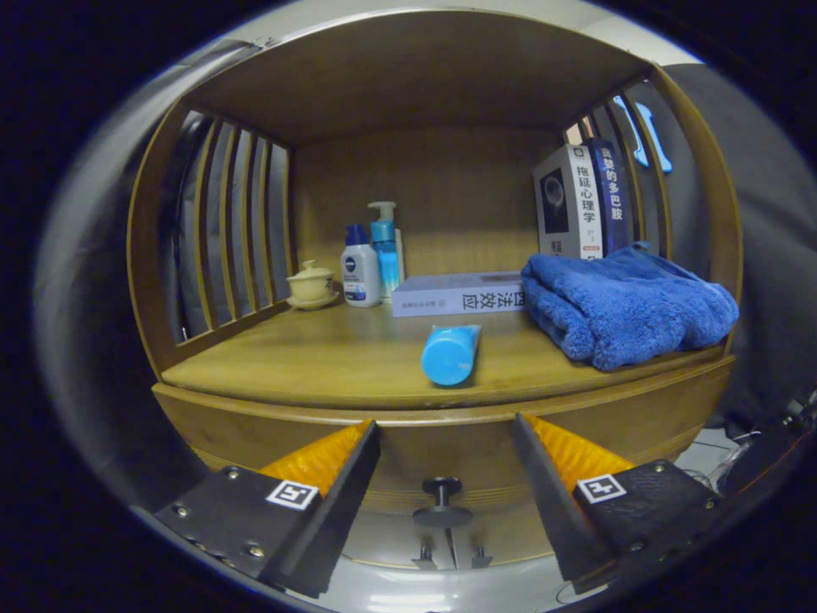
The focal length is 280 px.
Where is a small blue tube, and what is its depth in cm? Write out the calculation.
Location: (442, 375)
Edges: (423, 348), (473, 357)
Span in pixels = sqrt((473 - 423)**2 + (357 - 348)**2) = 51 px
Actual span ~ 3.1 cm
Depth = focal length * actual span / span in pixels = 280 * 3.1 / 51 = 17.0 cm
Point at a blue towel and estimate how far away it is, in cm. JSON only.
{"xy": [628, 309], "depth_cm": 17.1}
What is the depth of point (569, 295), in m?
0.21
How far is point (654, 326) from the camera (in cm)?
16.6
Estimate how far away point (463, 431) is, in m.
0.15
